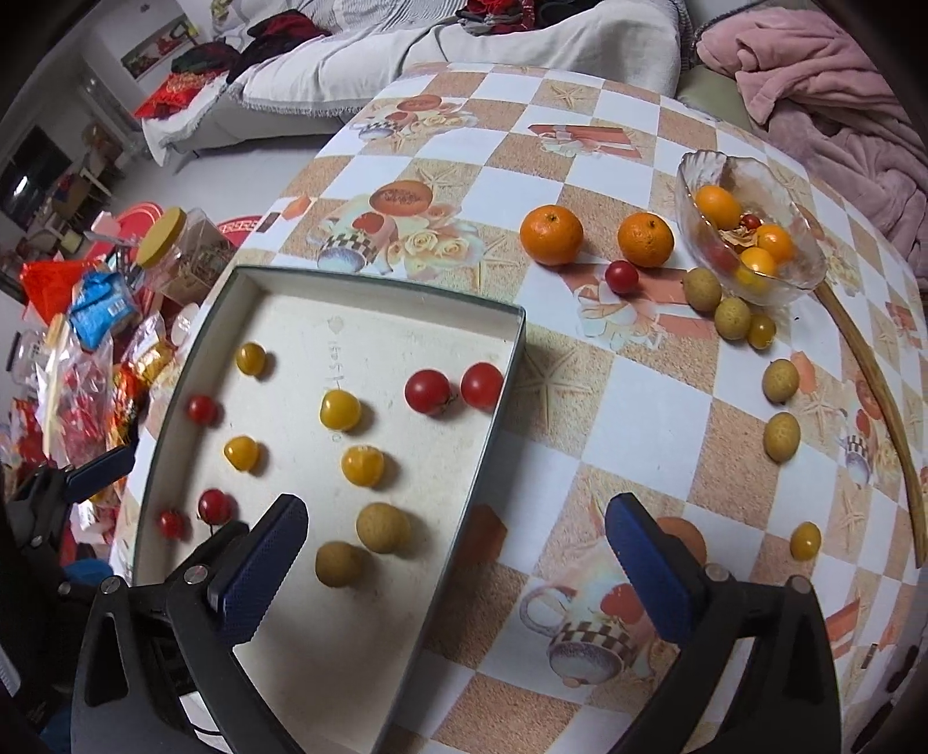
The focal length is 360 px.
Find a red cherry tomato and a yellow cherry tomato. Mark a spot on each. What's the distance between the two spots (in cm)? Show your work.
Red cherry tomato: pixel (481, 383), depth ~ 17.3 cm
Yellow cherry tomato: pixel (362, 461), depth ~ 16.8 cm
Offset in the image plane ~ 6.9 cm
Depth offset = 17.3 - 16.8 = 0.5 cm
Total distance = sqrt(offset in the image plane**2 + depth offset**2) = sqrt(6.9**2 + 0.5**2) = 6.9 cm
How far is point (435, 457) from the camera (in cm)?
18.3
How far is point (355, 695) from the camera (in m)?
0.15
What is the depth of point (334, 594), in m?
0.17
